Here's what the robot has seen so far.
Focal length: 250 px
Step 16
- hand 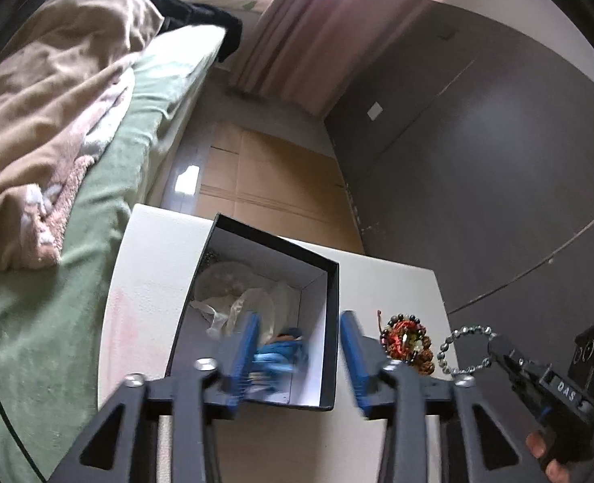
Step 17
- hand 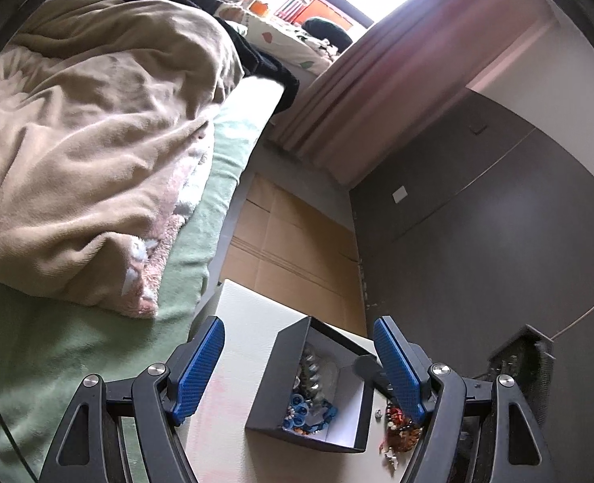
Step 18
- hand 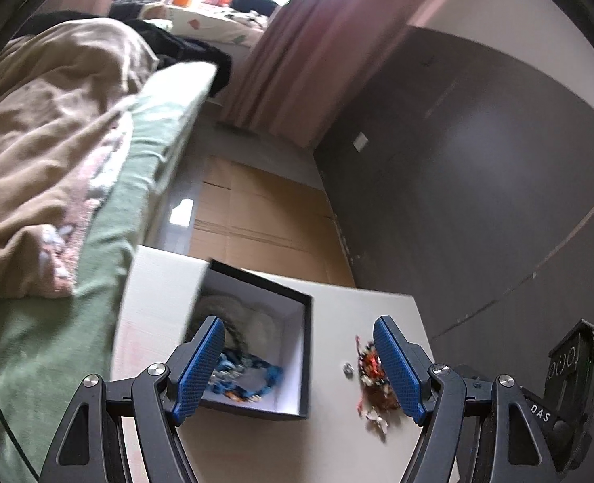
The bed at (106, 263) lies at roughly 207 mm from the camera.
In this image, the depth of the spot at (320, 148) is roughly 1605 mm.
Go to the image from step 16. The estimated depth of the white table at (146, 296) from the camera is 163 mm.
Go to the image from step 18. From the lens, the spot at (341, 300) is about 331 mm away.
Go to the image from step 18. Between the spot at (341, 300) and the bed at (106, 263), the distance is 297 mm.
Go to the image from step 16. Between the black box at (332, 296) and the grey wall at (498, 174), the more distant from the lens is the grey wall.
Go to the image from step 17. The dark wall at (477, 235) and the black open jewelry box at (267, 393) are 945 mm apart.
